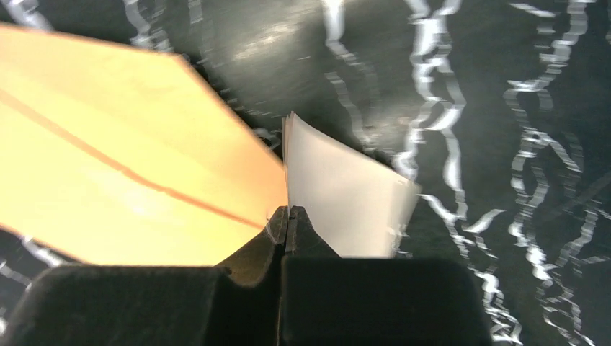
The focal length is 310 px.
From where the picture was taken, the letter at [346, 194] is about 7.2 inches away.
Looking through the camera, point [233, 90] is about 6.8 inches away.
In camera coordinates, point [478, 229] has a depth of 7.9 inches.
In this image, the depth of point [448, 117] is roughly 6.8 inches.
